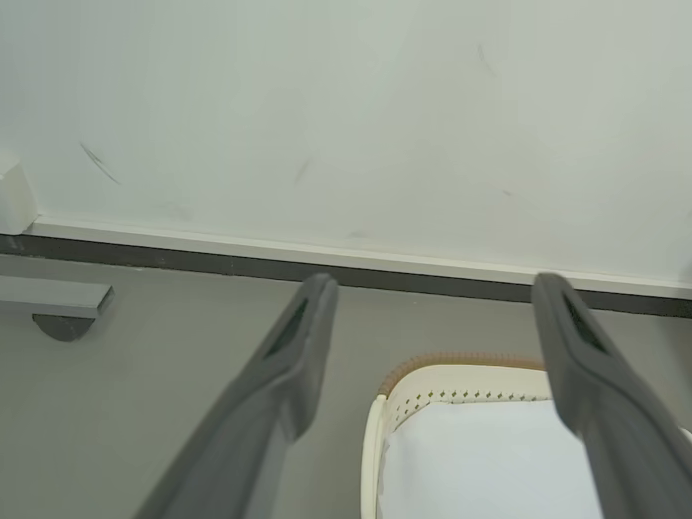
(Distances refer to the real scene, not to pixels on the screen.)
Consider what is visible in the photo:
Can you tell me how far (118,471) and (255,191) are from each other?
1.202 feet

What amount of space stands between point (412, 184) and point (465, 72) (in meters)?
0.165

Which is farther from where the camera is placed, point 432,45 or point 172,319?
point 172,319

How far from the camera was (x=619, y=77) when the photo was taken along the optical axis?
53.5 centimetres

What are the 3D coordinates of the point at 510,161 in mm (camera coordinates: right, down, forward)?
(218, -130, 623)

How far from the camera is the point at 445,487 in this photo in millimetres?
474

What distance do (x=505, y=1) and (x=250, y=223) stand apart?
1.457ft

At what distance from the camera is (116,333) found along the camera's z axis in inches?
27.61

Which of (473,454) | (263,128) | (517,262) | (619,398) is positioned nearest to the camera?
(619,398)

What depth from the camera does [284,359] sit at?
87 mm

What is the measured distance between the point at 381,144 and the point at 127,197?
1.193ft

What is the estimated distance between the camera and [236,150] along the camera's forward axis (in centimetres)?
66.1

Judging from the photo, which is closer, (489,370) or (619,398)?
(619,398)

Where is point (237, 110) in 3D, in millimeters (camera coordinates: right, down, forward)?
(-130, -184, 626)

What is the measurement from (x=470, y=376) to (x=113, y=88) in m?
0.538

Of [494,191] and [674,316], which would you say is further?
[674,316]

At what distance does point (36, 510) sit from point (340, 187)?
48.2 cm

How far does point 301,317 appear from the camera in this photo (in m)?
0.099

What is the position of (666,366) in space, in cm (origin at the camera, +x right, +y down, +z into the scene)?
(48.4, 16.3, 67.9)

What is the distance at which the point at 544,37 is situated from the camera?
521 mm

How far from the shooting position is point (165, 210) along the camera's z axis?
2.412 ft

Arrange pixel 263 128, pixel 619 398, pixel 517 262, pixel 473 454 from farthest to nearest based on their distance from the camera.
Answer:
pixel 517 262 → pixel 263 128 → pixel 473 454 → pixel 619 398

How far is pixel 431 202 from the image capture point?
676mm
